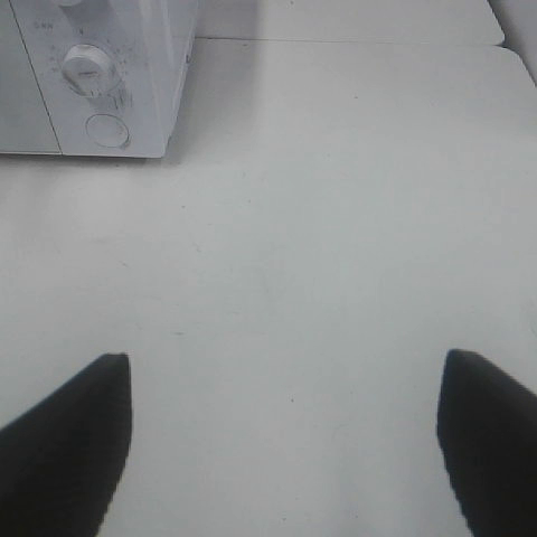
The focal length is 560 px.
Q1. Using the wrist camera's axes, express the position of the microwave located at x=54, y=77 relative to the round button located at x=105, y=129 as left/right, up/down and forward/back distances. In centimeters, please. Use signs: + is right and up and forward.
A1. -2.9, +3.3, -3.7

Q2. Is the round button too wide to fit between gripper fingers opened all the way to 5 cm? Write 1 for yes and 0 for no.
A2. 0

